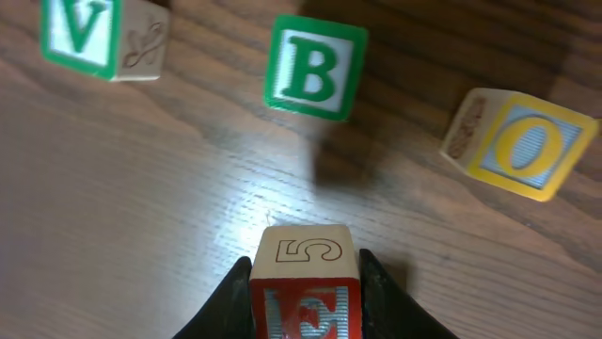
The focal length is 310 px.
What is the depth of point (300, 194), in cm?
14.5
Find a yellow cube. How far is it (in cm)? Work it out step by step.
Location: (517, 140)
Edges: (502, 187), (534, 97)
Span in the image = sqrt((534 - 502)^2 + (187 - 97)^2) = 96 px
True span: about 2.9 cm
Distance from the camera = focal length * true span / span in the image = 310 * 2.9 / 96 = 9.4 cm
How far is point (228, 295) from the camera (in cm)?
7.0
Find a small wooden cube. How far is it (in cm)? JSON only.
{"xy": [103, 39], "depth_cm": 10.6}
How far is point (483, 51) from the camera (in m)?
0.12
